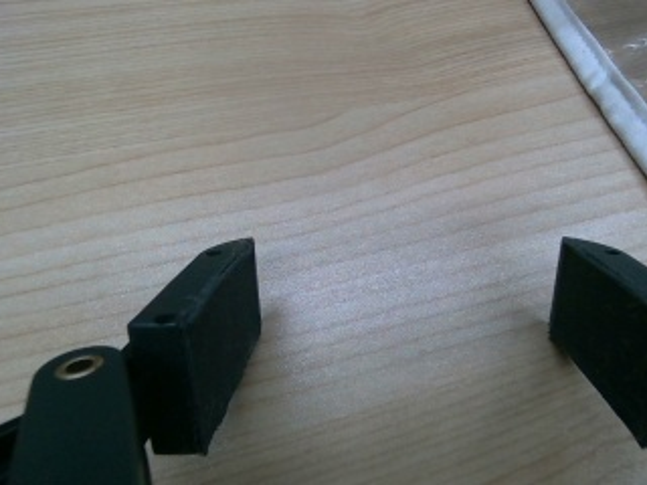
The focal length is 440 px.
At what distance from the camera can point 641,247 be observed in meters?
0.148

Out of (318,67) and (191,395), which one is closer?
(191,395)

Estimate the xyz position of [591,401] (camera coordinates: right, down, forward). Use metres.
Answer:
(0.077, 0.046, 0.119)

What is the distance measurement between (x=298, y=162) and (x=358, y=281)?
52 millimetres

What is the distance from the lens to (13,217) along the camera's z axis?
0.153 metres

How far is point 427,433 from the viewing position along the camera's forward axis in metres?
0.120

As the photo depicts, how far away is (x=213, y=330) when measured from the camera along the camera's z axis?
0.256 feet

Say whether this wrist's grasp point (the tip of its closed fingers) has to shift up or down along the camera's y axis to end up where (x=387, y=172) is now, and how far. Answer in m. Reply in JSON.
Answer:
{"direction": "up", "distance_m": 0.034}

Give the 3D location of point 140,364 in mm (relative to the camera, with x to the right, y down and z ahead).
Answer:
(-28, 19, 71)

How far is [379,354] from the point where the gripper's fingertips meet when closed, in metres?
0.031

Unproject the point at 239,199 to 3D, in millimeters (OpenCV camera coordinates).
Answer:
(-28, -15, 154)

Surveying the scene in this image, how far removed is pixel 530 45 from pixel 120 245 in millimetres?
189

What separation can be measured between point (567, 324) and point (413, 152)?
89mm

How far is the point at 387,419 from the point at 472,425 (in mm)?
24

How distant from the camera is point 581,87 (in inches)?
7.08

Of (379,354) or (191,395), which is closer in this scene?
(191,395)

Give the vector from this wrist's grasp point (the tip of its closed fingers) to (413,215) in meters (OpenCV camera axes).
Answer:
(0.012, -0.017, 0.043)

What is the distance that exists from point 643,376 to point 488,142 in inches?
4.54

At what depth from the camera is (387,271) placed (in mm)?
142

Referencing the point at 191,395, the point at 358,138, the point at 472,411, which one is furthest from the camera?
the point at 358,138

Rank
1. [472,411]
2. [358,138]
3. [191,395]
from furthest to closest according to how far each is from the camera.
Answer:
[358,138] > [472,411] > [191,395]

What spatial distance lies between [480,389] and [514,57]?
0.147 metres

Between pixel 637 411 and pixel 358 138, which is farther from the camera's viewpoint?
pixel 358 138

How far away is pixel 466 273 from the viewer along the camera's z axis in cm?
14.4

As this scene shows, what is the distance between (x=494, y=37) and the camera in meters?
0.194

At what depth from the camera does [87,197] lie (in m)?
0.156

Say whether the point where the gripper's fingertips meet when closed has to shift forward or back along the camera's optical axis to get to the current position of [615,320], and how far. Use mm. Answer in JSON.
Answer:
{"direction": "back", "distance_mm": 32}
